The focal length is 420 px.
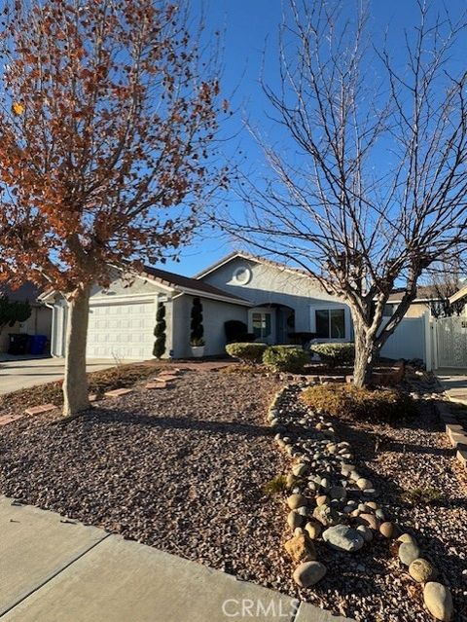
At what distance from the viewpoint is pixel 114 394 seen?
7559 mm

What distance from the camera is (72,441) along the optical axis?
5105mm

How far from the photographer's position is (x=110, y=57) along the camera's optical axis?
562cm

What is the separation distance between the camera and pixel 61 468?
4.38 meters

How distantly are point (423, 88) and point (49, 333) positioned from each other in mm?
26408

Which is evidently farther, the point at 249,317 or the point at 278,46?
the point at 249,317

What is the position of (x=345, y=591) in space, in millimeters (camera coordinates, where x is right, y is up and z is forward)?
(674, -1681, 2490)

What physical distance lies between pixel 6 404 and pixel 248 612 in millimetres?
6932

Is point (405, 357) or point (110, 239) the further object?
point (405, 357)

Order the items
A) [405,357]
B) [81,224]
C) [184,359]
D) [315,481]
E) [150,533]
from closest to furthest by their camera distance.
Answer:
[150,533], [315,481], [81,224], [184,359], [405,357]

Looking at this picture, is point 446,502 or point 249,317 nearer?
point 446,502

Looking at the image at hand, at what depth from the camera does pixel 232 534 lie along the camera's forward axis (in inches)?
121

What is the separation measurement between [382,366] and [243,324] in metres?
8.67

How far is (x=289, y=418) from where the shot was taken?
5.74 meters

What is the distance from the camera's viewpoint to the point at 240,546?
2936 mm

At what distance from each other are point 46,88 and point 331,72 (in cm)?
399

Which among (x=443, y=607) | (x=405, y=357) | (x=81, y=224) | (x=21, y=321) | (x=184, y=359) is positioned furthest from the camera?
(x=21, y=321)

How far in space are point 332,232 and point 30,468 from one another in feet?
17.7

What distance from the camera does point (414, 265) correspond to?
20.4ft

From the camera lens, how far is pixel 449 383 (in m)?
9.41

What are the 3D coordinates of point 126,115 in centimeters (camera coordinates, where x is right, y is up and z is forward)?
(-147, 271, 574)

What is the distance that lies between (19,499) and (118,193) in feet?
12.9

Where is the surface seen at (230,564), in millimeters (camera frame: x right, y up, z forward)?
(-23, -1680, 2756)
